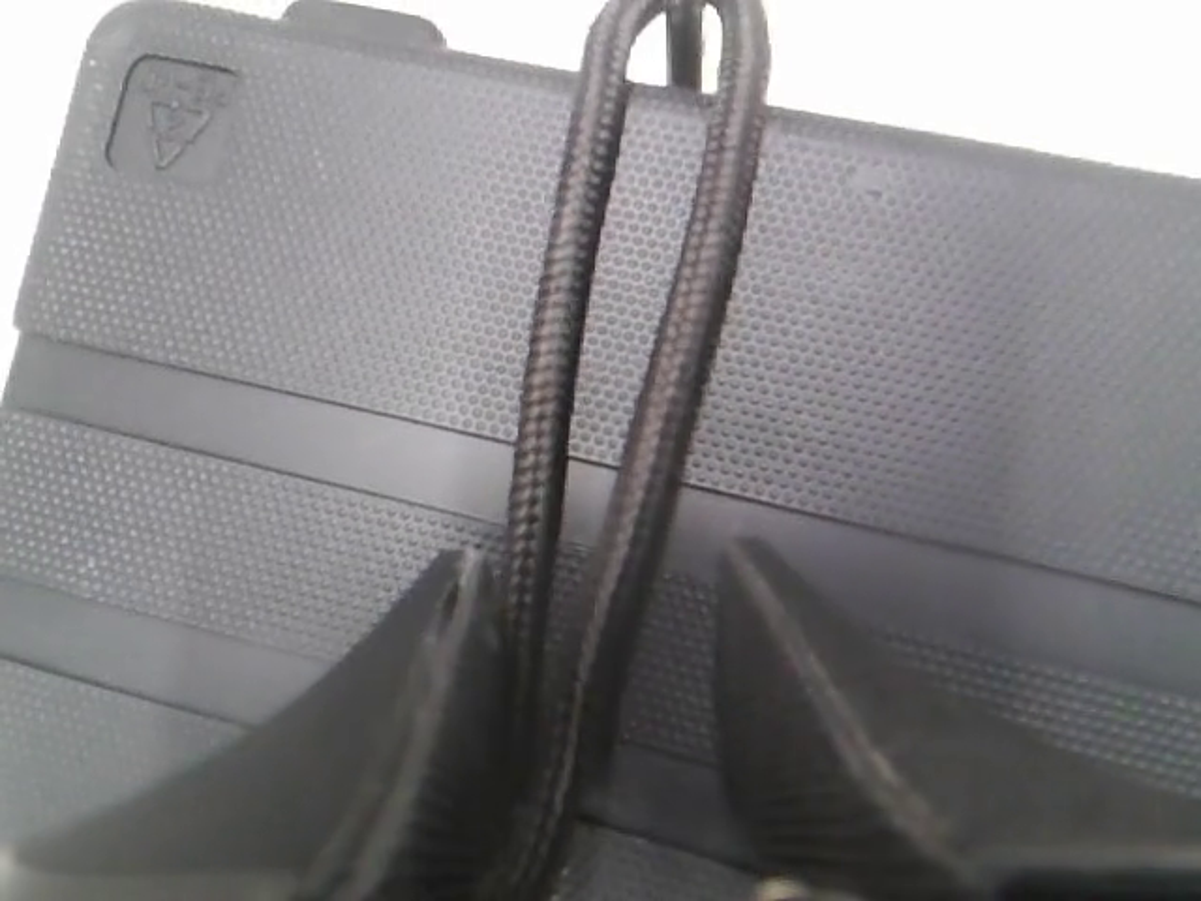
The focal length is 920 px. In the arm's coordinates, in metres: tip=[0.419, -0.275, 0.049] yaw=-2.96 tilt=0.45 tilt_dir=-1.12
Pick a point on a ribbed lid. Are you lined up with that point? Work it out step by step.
Ribbed lid: pixel (939, 357)
Going straight down, the gripper lands at: (621, 634)
Gap right in the picture ~ 0.046 m
Gap up in the picture ~ 0.040 m
Picture right, in the arm's axes = (cos(yaw), sin(yaw)) = (cos(-2.96), sin(-2.96)) = (-0.984, -0.181)
Picture up, in the arm's axes = (-sin(yaw), cos(yaw)) = (0.181, -0.984)
Move = gap right * picture right + gap up * picture up = 0.046 * (-0.984, -0.181) + 0.040 * (0.181, -0.984) = (-0.038, -0.048) m
Goal = tip + move = (0.419, -0.275) + (-0.038, -0.048) = (0.381, -0.323) m
Length of the move = sqrt((-0.038)**2 + (-0.048)**2) = 0.061 m
Lined up (within 0.02 m)? 0.061 >= 0.02, so no
